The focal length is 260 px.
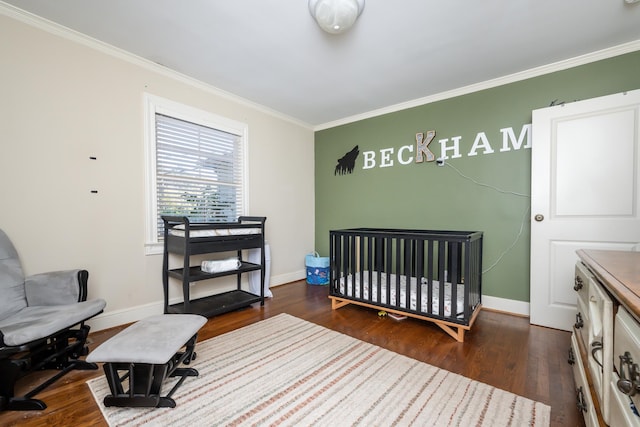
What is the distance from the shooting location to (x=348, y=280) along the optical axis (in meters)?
2.62

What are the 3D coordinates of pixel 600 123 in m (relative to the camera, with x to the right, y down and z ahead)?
(2.19, -0.70, 2.00)

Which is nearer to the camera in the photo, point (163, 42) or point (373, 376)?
point (373, 376)

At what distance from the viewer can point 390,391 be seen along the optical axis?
1.40 metres

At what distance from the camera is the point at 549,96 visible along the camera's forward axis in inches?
91.5

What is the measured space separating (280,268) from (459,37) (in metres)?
3.11

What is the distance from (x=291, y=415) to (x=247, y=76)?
2.75 metres

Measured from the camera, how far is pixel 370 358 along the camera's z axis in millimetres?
1726

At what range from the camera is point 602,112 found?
1.99 metres

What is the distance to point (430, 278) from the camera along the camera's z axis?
192 centimetres

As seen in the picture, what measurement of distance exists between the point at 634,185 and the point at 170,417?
3.33 meters

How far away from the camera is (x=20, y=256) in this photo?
5.87ft

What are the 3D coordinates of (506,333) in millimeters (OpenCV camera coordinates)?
(1519, 977, 2084)

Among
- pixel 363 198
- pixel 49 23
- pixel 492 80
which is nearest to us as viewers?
pixel 49 23

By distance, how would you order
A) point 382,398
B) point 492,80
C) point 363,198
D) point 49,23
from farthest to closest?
1. point 363,198
2. point 492,80
3. point 49,23
4. point 382,398

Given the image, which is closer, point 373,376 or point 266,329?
point 373,376

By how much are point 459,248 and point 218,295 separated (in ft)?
8.20

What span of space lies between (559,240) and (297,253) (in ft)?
9.51

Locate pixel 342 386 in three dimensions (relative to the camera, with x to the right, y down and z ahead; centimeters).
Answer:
(13, 97, 144)

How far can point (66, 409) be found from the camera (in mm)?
1276

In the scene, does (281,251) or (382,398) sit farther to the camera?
(281,251)

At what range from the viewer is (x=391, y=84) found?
8.80 ft

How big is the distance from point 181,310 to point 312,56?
98.6 inches
